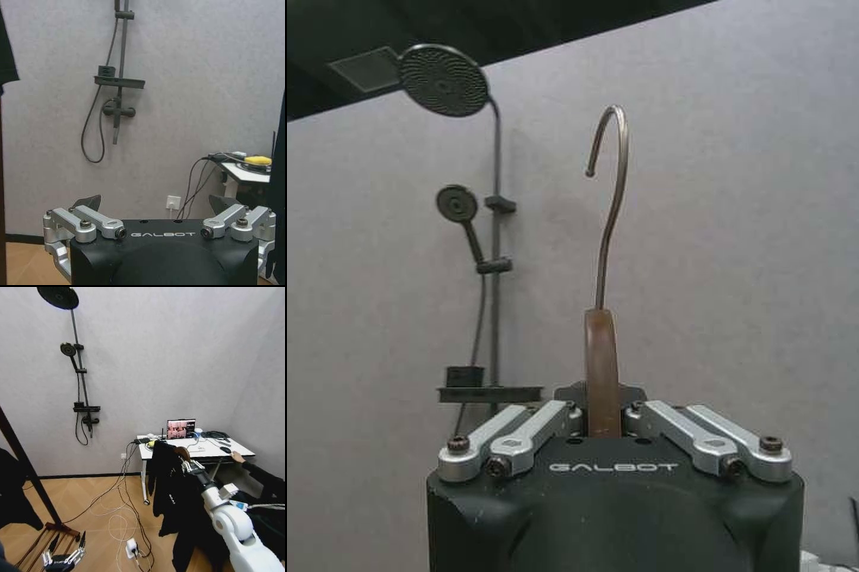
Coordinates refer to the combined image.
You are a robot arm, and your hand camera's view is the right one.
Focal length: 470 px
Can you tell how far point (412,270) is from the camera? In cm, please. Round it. 151
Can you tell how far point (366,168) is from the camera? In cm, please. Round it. 166
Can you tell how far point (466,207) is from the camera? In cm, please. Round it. 125
